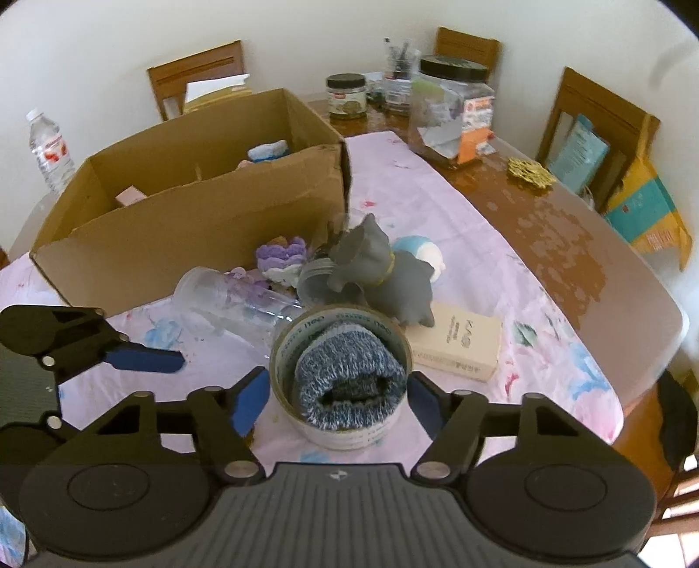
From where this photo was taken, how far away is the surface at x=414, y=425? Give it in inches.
About 7.7 inches
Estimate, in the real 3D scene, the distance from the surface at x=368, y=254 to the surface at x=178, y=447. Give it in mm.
About 184 millimeters
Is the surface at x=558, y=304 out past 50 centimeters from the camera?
No
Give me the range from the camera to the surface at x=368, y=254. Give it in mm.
About 181 millimeters
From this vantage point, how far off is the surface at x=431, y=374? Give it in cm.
About 21.7 centimeters
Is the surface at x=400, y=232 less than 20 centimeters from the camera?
No
